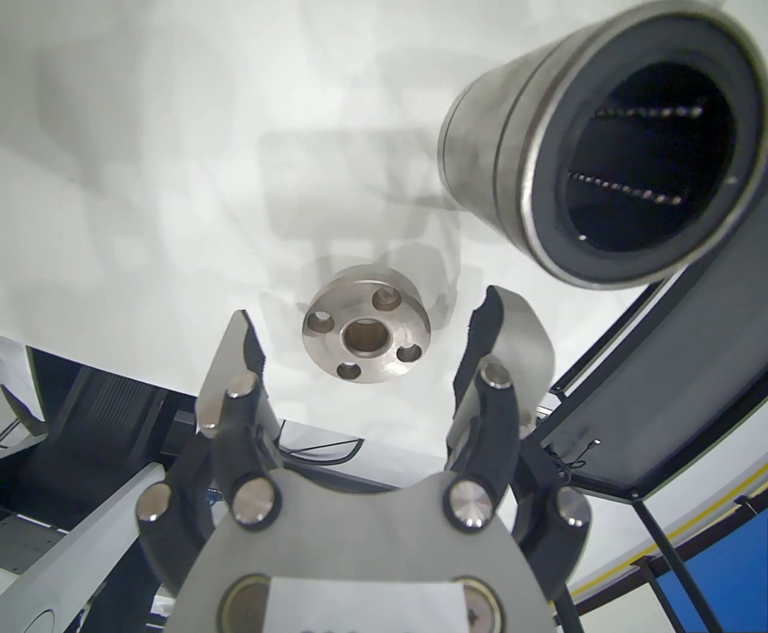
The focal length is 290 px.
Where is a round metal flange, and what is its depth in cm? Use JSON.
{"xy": [366, 334], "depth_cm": 12.2}
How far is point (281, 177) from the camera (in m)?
0.112
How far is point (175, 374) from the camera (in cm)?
17.0
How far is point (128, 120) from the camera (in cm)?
10.1
